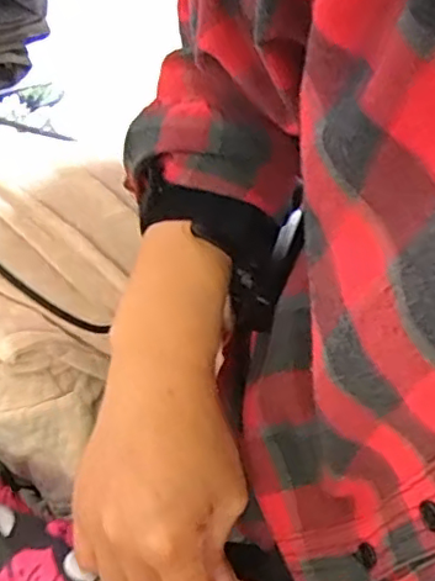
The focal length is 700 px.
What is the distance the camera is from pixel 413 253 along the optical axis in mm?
212

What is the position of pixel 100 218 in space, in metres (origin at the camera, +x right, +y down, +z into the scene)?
(-0.073, -0.044, 0.425)

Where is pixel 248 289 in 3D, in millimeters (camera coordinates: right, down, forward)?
(16, -1, 381)

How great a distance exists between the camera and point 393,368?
23.1 centimetres

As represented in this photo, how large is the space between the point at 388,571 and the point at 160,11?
705 mm

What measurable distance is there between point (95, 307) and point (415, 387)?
0.239m

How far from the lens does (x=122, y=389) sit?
331mm

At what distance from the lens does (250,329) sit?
40.3 centimetres

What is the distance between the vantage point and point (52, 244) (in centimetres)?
41.0

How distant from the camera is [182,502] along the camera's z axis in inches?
12.36

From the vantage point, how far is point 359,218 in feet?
0.778

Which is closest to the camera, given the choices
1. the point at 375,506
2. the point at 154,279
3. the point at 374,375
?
the point at 374,375

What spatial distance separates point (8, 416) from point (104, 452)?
0.383ft

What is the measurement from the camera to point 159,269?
350 mm

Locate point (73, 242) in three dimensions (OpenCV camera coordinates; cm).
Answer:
(-8.7, -2.9, 41.3)

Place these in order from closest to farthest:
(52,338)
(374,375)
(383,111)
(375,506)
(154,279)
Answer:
(383,111) < (374,375) < (375,506) < (154,279) < (52,338)

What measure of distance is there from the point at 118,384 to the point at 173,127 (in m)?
0.130

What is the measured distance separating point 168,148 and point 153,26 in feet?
1.842

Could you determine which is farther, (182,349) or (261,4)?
(182,349)

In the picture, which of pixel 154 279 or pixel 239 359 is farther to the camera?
pixel 239 359

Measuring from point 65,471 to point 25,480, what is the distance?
64 millimetres

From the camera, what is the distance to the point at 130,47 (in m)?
0.844

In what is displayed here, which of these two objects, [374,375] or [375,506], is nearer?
[374,375]
